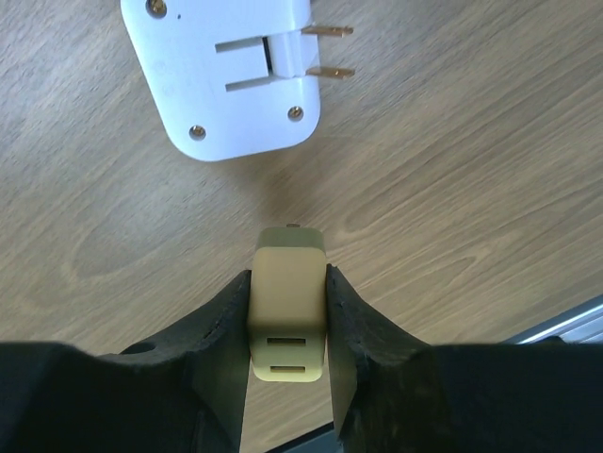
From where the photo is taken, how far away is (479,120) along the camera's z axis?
0.172 metres

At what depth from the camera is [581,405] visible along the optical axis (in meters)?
0.031

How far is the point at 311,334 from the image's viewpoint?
0.390ft

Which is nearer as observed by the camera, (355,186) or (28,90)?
(28,90)

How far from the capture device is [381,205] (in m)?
0.192

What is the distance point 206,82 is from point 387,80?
0.074 m

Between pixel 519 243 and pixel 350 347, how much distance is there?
204 millimetres

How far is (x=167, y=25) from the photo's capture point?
113 millimetres

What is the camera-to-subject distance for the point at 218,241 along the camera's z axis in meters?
0.186

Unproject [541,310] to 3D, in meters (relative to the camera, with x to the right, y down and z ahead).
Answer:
(0.185, 0.063, 0.287)

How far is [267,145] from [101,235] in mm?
91

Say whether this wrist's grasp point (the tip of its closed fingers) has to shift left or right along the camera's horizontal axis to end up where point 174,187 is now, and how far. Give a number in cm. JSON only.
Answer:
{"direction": "left", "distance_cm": 5.1}

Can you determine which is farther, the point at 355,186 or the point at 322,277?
the point at 355,186

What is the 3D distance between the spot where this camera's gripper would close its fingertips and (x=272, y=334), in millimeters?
35

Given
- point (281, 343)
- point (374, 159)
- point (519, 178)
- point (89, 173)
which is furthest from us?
point (519, 178)

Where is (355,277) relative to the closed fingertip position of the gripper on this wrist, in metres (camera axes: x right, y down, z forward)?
(0.036, 0.010, 0.074)

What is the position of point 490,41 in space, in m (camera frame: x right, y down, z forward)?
(0.077, -0.077, 0.151)

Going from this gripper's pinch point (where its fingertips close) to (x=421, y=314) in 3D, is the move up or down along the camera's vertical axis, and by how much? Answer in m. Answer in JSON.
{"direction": "down", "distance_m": 0.040}

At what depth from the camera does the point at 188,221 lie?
17.6 centimetres

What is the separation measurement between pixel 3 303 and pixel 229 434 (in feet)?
0.588

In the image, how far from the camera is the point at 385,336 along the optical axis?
0.082 meters

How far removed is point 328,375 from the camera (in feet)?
0.143

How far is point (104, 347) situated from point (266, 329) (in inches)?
5.99

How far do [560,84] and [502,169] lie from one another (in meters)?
0.045

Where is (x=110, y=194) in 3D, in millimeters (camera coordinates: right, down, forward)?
(-83, -15, 160)

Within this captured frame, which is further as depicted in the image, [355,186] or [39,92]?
[355,186]

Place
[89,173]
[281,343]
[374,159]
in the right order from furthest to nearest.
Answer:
[374,159] > [89,173] > [281,343]
